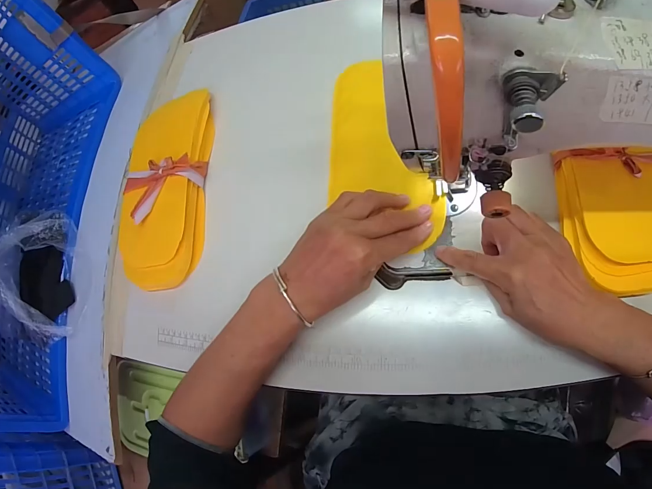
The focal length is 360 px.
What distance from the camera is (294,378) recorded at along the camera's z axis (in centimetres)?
33.8

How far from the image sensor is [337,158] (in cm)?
36.7

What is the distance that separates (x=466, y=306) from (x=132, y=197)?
41.9 centimetres

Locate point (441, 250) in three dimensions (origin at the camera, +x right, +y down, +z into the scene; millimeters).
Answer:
(102, 6, 308)

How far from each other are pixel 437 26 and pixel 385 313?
0.860 ft

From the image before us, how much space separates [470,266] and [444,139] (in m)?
0.169

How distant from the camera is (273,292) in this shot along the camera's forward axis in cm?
29.9

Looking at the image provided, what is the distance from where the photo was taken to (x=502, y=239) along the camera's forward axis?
0.260 meters

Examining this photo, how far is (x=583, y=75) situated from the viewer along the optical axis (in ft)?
0.376

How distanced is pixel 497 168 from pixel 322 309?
6.99 inches

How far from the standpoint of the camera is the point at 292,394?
64.8cm

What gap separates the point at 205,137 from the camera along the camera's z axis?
17.40 inches

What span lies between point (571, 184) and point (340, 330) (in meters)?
0.256

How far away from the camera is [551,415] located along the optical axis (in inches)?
14.45

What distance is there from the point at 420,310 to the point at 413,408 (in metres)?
0.247

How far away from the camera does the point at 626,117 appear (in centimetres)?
12.3

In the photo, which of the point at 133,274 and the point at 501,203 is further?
the point at 133,274

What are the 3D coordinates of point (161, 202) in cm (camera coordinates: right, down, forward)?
(-20.2, -4.7, 40.4)

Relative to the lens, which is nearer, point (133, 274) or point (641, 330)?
point (641, 330)

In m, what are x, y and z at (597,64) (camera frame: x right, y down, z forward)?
(0.114, -0.078, 0.107)
